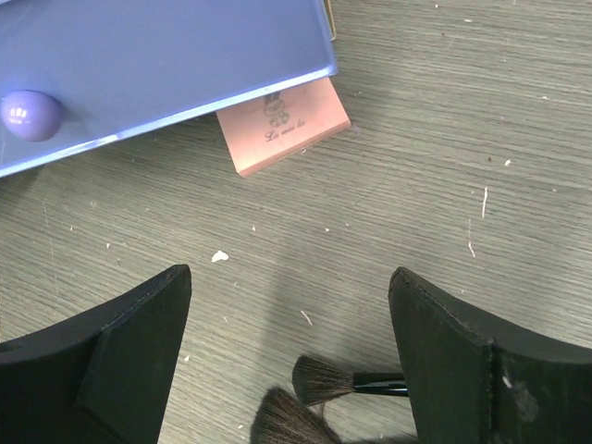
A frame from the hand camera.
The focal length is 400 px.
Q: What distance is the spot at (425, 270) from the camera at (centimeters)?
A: 21.1 cm, roughly.
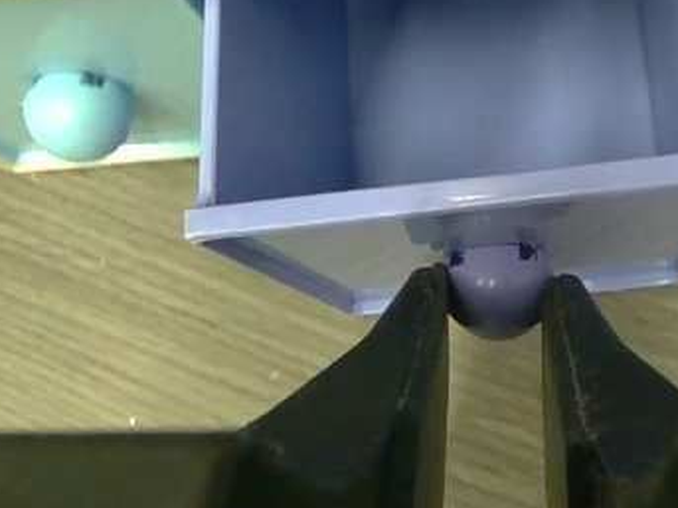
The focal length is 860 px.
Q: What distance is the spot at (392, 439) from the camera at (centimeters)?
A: 7.9 cm, roughly.
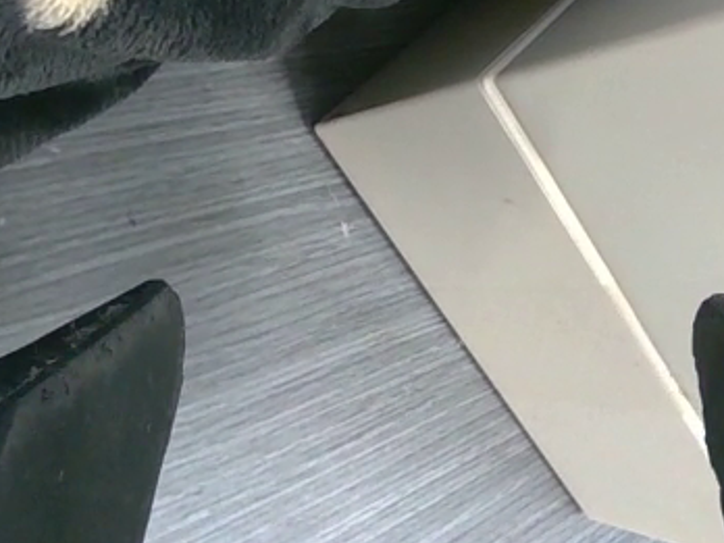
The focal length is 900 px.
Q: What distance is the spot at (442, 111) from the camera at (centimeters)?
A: 21.4 cm, roughly.
